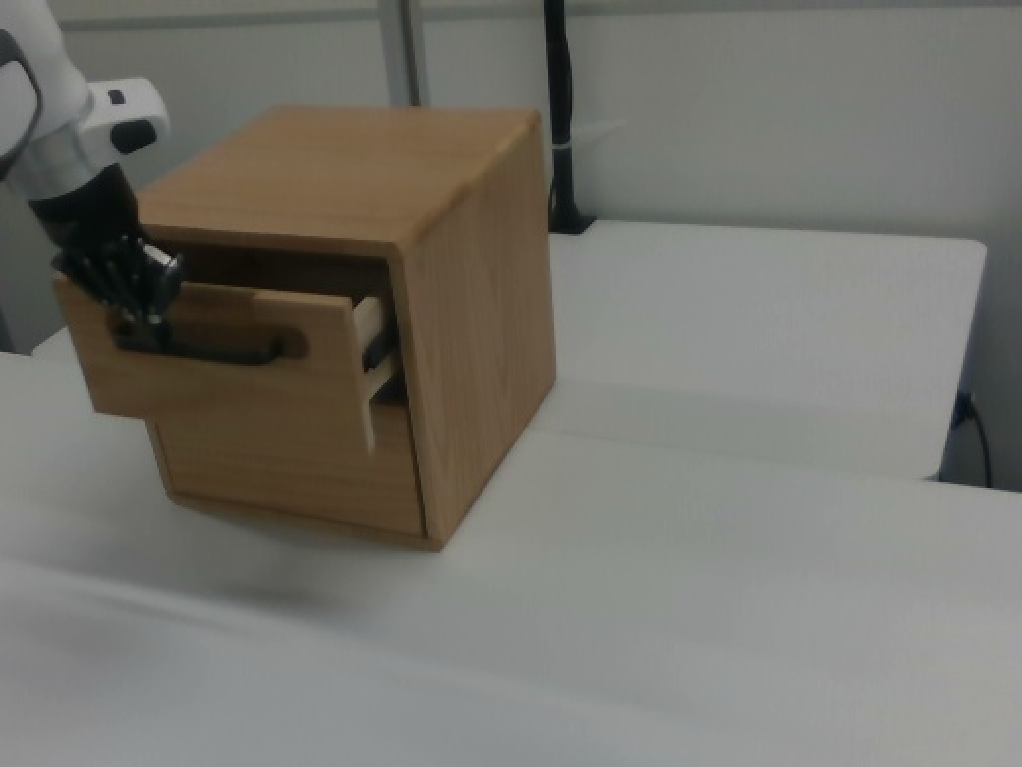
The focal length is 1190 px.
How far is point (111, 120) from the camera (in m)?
0.86
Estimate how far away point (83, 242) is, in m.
0.91
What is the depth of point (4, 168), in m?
0.78
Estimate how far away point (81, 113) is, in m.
0.85
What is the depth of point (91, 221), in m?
0.90
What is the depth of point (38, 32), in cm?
80.1
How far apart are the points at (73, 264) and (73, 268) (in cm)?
0.3
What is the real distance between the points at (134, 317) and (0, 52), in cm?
28.1
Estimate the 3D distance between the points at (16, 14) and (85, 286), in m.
0.26
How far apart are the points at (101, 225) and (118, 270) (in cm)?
5.2
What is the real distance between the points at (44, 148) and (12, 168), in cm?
3.1
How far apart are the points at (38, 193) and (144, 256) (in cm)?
9.9
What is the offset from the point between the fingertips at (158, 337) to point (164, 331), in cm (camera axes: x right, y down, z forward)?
0.8, -0.3, -1.4
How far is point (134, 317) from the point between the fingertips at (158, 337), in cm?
3.5
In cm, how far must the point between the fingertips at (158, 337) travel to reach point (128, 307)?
4.6
